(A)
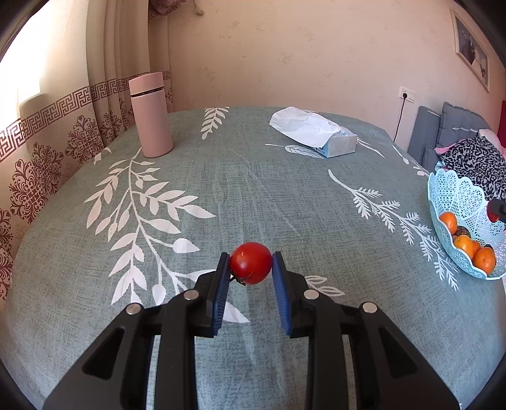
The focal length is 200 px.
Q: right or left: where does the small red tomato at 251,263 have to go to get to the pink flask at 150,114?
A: left
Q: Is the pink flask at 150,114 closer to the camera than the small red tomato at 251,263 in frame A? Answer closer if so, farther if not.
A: farther
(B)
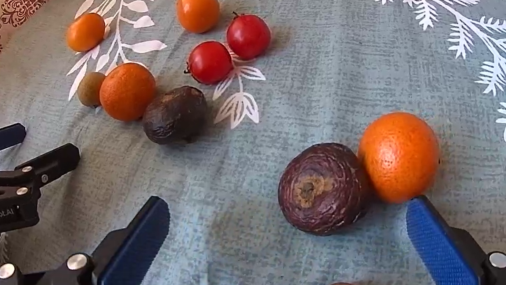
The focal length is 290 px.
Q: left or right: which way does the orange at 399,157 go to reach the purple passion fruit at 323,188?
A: left
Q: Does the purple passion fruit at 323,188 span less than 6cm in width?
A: yes
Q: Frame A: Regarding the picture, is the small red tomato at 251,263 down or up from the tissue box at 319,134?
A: down
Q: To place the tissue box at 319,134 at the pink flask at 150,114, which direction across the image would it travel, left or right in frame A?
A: left
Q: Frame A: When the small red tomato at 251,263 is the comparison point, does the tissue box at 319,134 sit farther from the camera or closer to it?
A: farther
